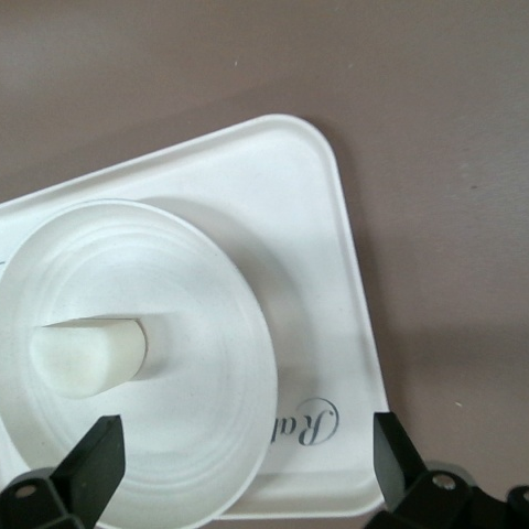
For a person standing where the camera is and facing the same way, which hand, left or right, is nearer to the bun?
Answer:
Left
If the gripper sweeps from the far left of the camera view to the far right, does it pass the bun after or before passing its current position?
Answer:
Before
